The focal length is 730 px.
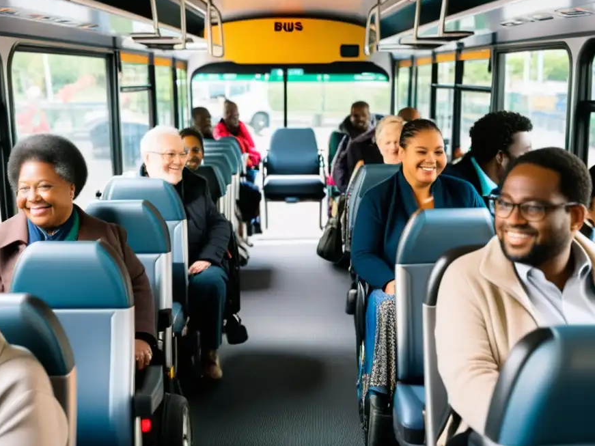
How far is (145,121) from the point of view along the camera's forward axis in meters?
8.57

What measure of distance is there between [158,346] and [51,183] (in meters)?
0.95

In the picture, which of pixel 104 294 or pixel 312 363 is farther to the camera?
pixel 312 363

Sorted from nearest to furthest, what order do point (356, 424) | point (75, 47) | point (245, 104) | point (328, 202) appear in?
point (356, 424) → point (75, 47) → point (328, 202) → point (245, 104)

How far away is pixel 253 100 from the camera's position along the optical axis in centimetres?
1074

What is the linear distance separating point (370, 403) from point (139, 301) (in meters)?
0.98

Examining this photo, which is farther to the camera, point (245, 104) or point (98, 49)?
point (245, 104)

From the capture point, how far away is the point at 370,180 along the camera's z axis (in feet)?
15.6

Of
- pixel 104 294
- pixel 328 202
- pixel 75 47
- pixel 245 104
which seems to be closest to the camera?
pixel 104 294

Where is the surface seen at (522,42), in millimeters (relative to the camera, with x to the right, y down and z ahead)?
(1694, -1364, 5438)

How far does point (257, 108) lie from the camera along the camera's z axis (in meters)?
10.8

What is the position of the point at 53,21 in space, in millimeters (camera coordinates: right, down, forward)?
(-1424, -1178, 4268)

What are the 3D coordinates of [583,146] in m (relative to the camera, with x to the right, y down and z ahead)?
(1.78, -0.48, 4.49)

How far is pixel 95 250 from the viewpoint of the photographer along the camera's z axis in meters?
2.15

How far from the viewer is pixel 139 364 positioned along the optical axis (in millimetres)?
2576

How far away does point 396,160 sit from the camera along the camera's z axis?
216 inches

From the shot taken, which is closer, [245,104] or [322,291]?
[322,291]

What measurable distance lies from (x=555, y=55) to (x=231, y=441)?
131 inches

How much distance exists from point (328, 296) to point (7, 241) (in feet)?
12.9

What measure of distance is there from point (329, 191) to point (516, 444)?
721 cm

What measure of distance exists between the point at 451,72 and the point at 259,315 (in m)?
3.93

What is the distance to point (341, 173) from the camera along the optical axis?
23.4 feet

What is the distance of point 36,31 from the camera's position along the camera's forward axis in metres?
4.66
